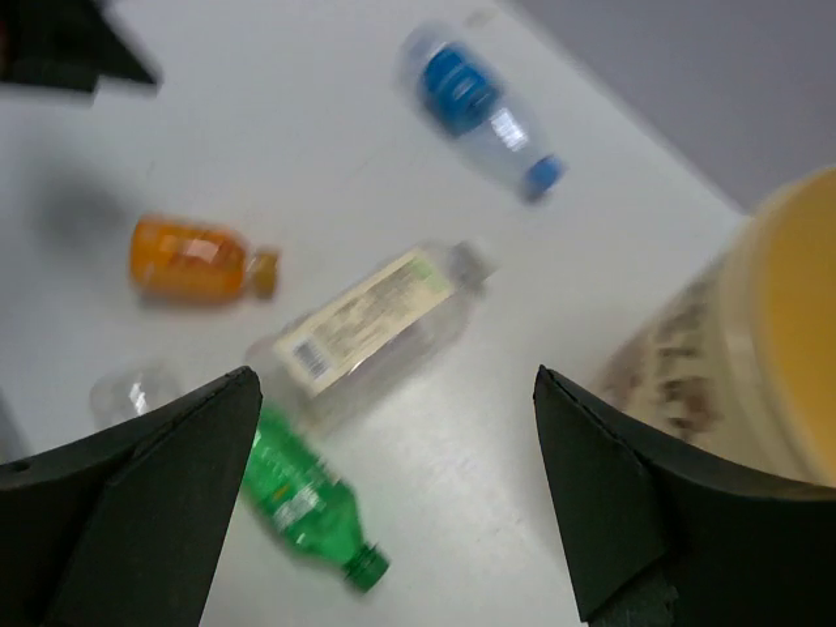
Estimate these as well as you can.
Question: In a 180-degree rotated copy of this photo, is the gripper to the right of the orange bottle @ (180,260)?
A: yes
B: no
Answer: B

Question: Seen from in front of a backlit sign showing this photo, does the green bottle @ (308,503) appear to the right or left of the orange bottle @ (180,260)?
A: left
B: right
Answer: B

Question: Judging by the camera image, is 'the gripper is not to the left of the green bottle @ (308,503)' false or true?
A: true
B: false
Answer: A

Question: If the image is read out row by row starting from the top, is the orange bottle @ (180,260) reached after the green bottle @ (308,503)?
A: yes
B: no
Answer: B

